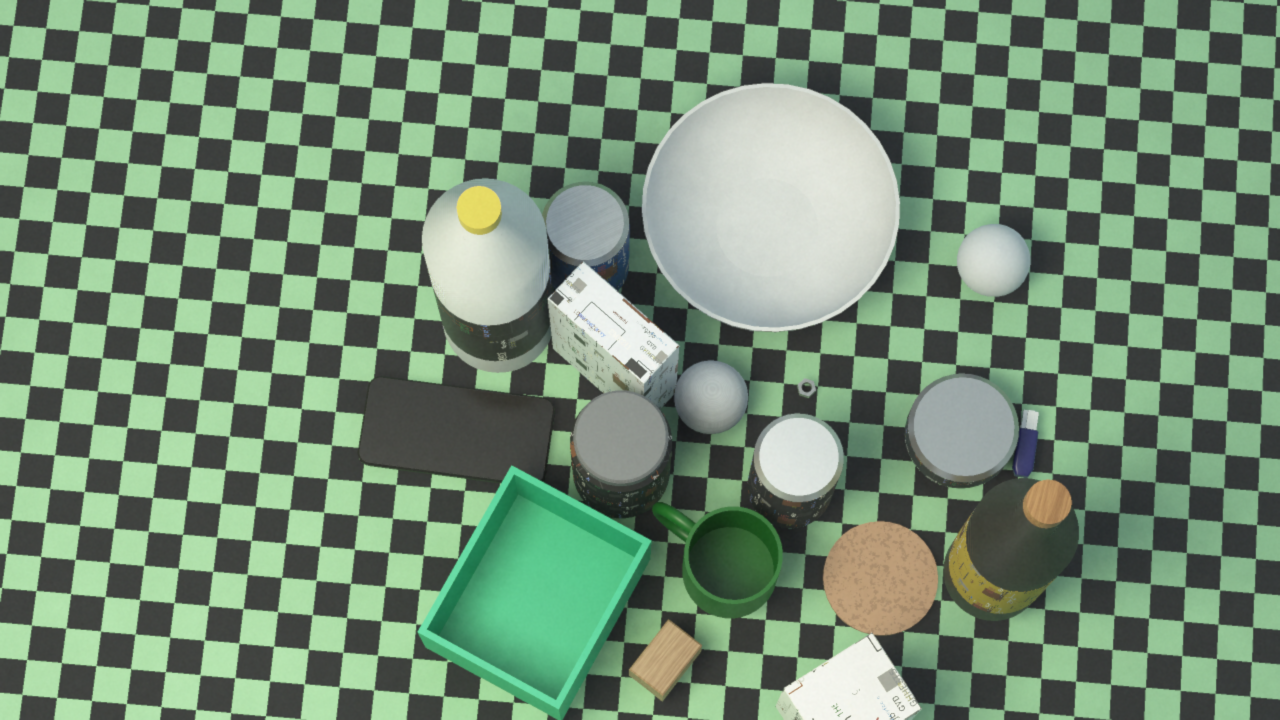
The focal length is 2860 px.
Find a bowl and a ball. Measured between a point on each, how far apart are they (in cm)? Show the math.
Bowl: at (770, 207), depth ≈ 225.7 cm
Ball: at (993, 260), depth ≈ 219.5 cm
Difference across the image ≈ 17.4 cm
Depth difference = 225.7 - 219.5 = 6.2 cm
Total distance = √(difference across the image² + depth difference²) = √(17.4² + 6.2²) = 18.5 cm
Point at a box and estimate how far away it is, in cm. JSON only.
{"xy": [611, 338], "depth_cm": 207.3}
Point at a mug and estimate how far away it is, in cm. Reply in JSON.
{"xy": [726, 558], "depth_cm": 219.4}
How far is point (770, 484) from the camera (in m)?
2.087
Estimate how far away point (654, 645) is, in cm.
214.2
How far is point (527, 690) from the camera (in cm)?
208.7
